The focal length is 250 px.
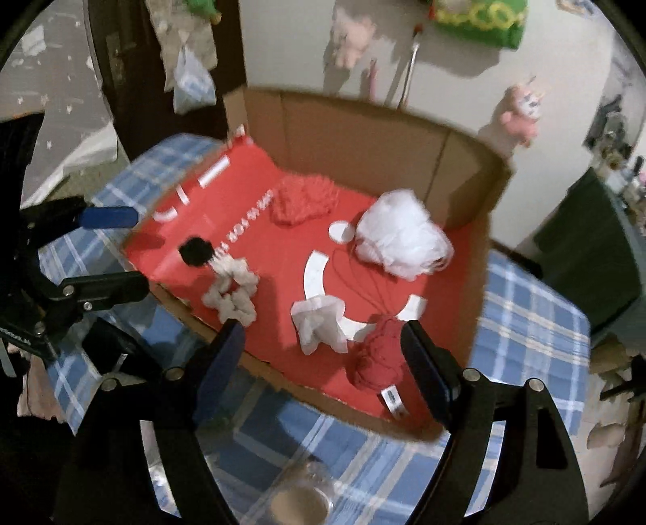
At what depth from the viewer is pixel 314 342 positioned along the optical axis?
8.60 inches

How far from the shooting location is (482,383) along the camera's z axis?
63 mm

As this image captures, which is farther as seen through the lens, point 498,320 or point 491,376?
point 498,320

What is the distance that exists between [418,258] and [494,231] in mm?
1248

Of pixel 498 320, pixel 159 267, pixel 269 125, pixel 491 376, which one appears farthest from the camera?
pixel 269 125

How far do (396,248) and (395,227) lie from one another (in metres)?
0.020

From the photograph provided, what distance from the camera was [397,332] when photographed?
0.206 meters

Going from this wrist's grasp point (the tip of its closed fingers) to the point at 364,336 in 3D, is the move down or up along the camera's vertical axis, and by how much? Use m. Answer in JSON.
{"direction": "down", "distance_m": 0.040}

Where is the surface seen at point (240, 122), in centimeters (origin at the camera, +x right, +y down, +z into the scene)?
(-12.0, -20.3, 32.1)

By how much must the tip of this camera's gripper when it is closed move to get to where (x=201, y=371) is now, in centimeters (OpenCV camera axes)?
(-4.1, 0.2, -5.9)

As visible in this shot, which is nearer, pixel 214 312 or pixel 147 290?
pixel 147 290

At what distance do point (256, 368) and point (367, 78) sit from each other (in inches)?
46.73

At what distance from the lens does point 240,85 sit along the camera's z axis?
1.168 metres

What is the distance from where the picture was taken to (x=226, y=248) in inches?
11.50

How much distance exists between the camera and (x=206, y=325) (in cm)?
21.9

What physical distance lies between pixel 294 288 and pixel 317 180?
13.0cm

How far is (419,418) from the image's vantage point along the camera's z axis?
168 millimetres

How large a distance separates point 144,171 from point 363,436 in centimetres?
59.2

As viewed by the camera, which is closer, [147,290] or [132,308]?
[147,290]

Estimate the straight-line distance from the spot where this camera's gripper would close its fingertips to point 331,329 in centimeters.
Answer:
9.1

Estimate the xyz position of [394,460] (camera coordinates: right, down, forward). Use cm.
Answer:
(6.6, 18.3, 16.1)

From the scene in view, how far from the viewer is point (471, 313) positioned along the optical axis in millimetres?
176

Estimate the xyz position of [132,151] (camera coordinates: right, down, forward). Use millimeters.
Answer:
(-831, -469, 789)

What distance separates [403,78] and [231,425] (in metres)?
1.209

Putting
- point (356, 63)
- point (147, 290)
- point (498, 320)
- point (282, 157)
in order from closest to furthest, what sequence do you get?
point (147, 290), point (498, 320), point (282, 157), point (356, 63)

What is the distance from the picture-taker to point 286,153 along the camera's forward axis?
1.155 feet

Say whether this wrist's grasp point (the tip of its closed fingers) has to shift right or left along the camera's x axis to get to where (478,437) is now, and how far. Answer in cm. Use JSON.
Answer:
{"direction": "right", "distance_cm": 4.1}
